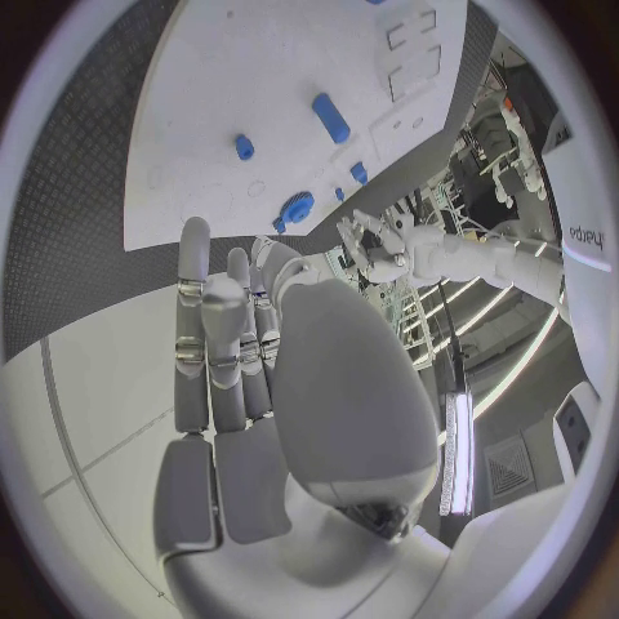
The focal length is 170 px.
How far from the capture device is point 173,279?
263mm

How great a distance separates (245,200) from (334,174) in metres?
0.148

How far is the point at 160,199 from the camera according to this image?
0.406 feet

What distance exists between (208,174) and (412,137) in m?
0.330

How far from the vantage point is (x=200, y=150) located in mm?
108

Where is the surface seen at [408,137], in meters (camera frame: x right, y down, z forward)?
(0.181, -0.239, 0.213)

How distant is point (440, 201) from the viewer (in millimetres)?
2256

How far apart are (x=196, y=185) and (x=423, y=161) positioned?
523 millimetres

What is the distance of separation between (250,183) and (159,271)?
185 millimetres

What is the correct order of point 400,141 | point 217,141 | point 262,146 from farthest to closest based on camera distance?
point 400,141 > point 262,146 > point 217,141

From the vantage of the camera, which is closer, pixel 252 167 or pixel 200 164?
pixel 200 164

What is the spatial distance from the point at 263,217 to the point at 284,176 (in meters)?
0.080

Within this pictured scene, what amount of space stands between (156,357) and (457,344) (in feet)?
5.014

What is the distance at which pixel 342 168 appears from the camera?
241 millimetres

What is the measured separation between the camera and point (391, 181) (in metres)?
0.380

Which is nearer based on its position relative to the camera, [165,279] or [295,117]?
[295,117]

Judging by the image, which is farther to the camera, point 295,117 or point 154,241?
point 154,241

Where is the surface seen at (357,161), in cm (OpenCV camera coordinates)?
(8.8, -19.2, 23.8)

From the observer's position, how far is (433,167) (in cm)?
39.4

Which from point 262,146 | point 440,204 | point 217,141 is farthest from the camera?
point 440,204

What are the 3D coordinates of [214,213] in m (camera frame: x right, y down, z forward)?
(-0.114, -0.097, 0.192)

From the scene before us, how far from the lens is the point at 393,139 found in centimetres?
21.1

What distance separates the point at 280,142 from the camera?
0.484ft
